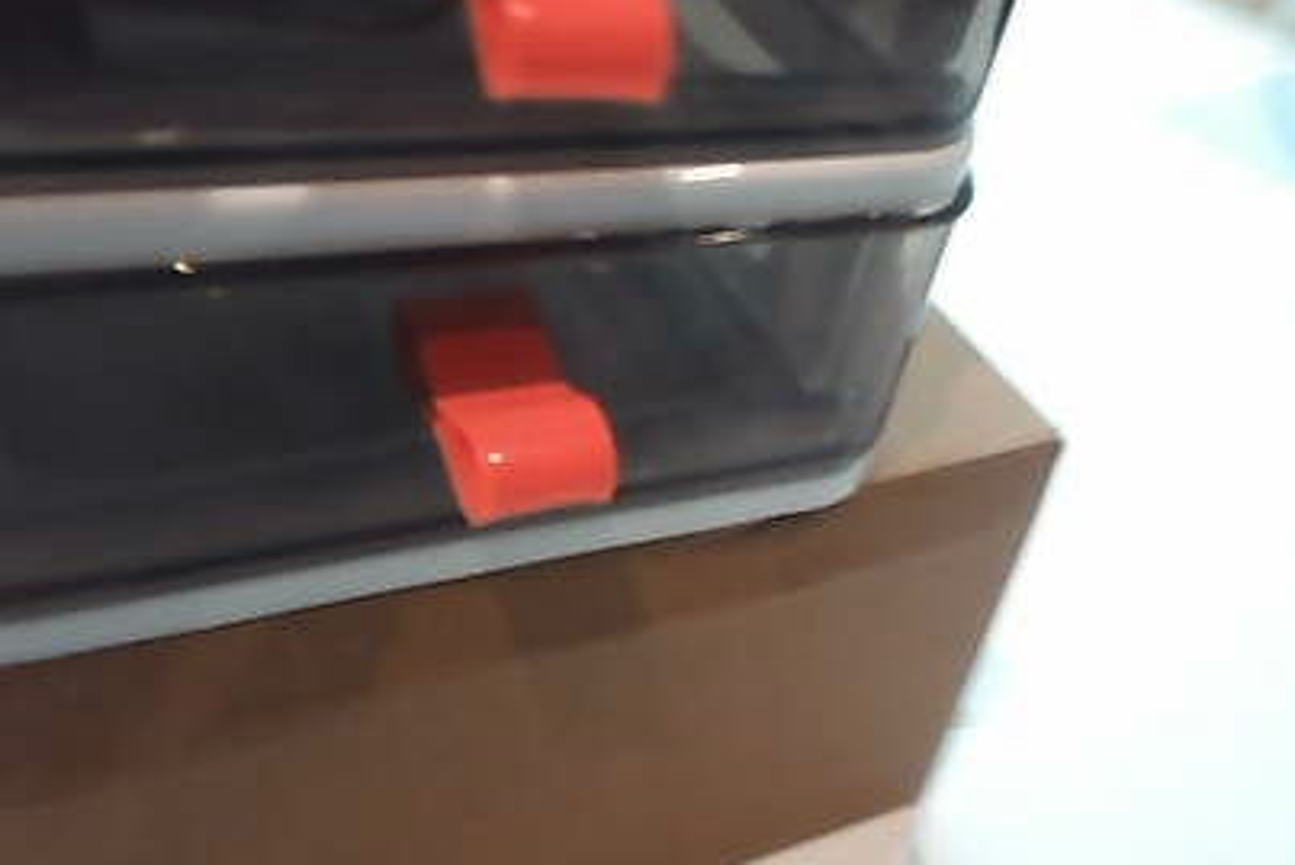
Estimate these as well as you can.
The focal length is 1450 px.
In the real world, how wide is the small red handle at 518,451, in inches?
0.6 in.
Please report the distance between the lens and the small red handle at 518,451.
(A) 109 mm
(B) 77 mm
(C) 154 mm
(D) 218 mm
C
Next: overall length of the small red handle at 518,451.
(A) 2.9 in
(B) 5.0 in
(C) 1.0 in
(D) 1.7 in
C
